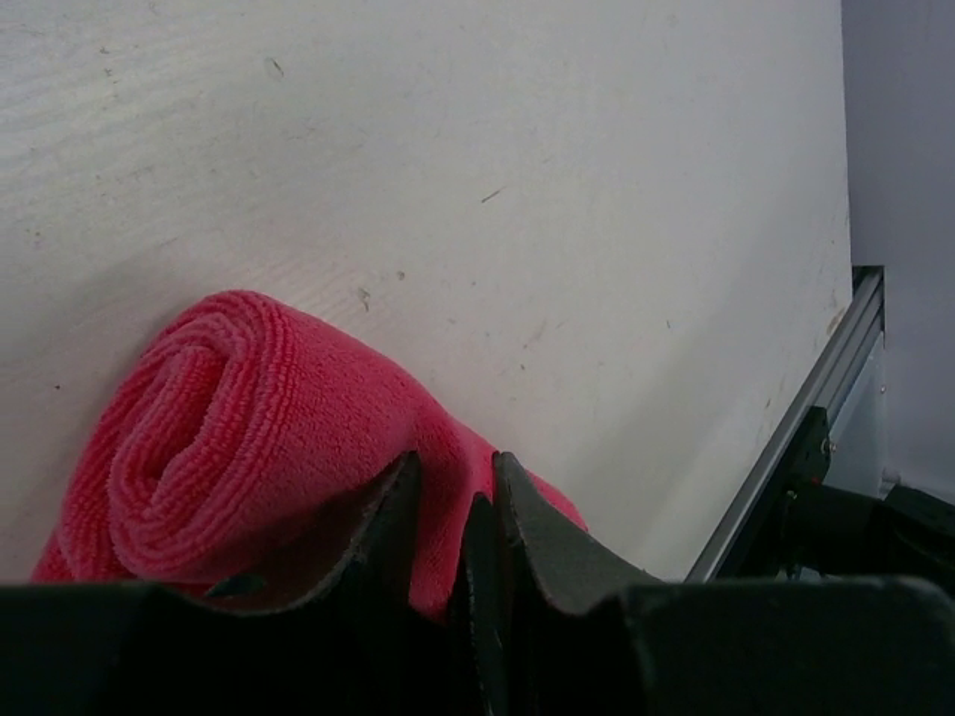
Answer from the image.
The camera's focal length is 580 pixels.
[request] How far laterally do the gripper fingers have to travel to be aligned with the part-rolled pink-red cloth towel at (254, 413)? Answer in m. Reply in plain English.
[reply] Close to 0.036 m left.
